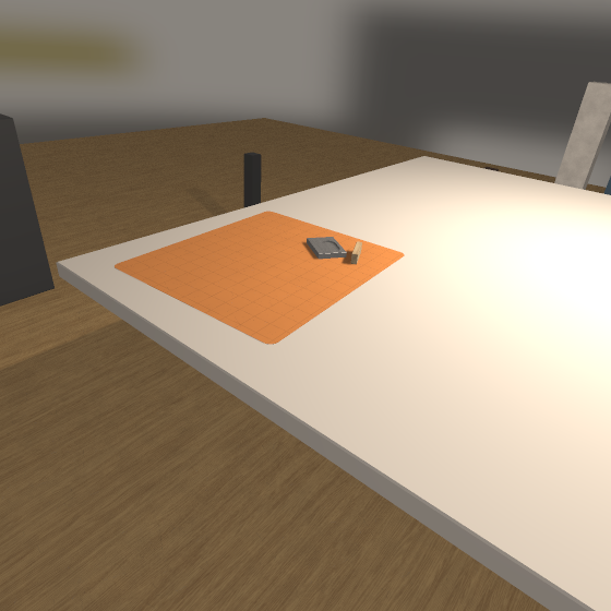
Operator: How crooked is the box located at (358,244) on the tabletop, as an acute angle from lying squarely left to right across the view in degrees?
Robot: 76
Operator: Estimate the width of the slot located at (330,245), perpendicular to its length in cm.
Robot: 3
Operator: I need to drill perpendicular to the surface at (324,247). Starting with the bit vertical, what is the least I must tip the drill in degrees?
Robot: 6
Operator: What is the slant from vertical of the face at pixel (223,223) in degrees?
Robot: 90
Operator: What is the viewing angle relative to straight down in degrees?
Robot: 60
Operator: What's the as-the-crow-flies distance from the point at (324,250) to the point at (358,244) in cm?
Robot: 7
